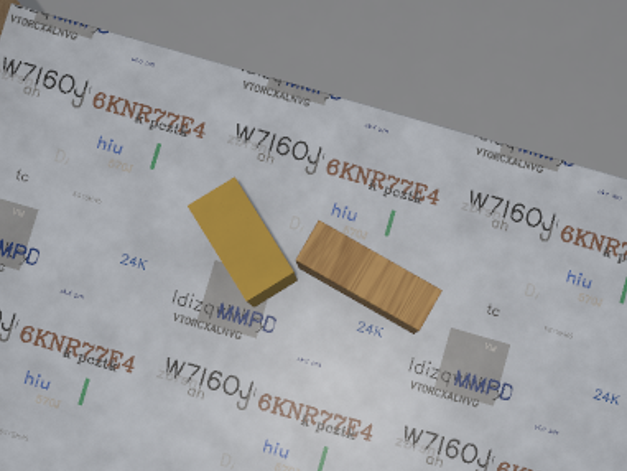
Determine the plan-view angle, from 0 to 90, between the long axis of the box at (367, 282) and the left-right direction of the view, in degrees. 30
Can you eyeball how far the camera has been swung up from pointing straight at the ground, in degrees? 9
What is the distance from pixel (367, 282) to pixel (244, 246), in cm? 16.2
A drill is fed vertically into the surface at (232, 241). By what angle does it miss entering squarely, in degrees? 0
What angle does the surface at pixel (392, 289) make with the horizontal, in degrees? 0
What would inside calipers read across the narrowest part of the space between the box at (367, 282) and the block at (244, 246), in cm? 0.9
